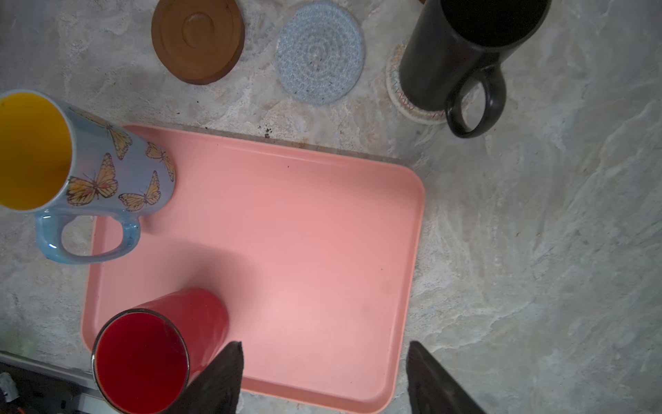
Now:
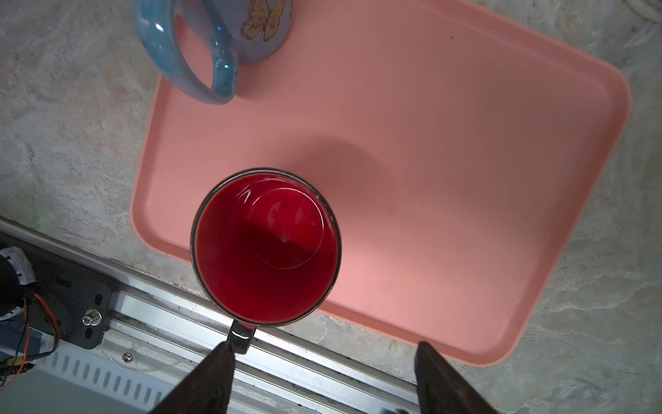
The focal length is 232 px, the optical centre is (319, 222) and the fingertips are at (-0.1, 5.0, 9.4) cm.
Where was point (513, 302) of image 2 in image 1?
[387, 351]
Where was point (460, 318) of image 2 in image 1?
[348, 373]
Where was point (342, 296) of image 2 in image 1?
[251, 370]
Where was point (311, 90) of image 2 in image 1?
[199, 220]
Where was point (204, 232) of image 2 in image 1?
[101, 352]
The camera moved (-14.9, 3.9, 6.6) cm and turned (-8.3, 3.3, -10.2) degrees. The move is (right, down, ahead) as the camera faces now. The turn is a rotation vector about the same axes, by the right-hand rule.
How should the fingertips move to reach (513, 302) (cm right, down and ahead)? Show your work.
Match in image 1: (387, 351)
Lens distortion: small
Without the rotation = (387, 351) rotated by (8.3, -3.3, 10.2) degrees = (350, 317)
Shift in x = 350 - 513 = -163 px
Pixels from centre = 350 - 319 = 31 px
Depth = (focal length * move right - pixels from centre * move ahead) / shift = (232 * (-14.9) - 31 * 6.6) / (-163) = (-3456.8 - 204.6) / (-163) = -3661.4 / (-163) = 22.5 cm
Right of the camera: about 18.9 cm
Down from the camera: about 7.2 cm
From the fingertips = (right, down, depth) - fingertips = (18.9, 7.2, 22.5) - (-0.1, 5.0, 9.4) = (19.0, 2.2, 13.1) cm
Between the fingers? no
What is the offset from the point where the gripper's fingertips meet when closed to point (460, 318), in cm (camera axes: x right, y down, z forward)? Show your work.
Match in image 1: (348, 373)
Lens distortion: small
Without the rotation = (348, 373) rotated by (8.3, -3.3, 10.2) degrees = (311, 330)
Shift in x = 311 - 460 = -149 px
Pixels from centre = 311 - 319 = -8 px
Depth = (focal length * move right - pixels from centre * move ahead) / shift = (232 * (-14.9) - (-8) * 6.6) / (-149) = (-3456.8 - (-52.8)) / (-149) = -3404 / (-149) = 22.8 cm
Right of the camera: about 13.8 cm
Down from the camera: about 8.9 cm
From the fingertips = (right, down, depth) - fingertips = (13.8, 8.9, 22.8) - (-0.1, 5.0, 9.4) = (13.9, 3.9, 13.4) cm
Between the fingers? no
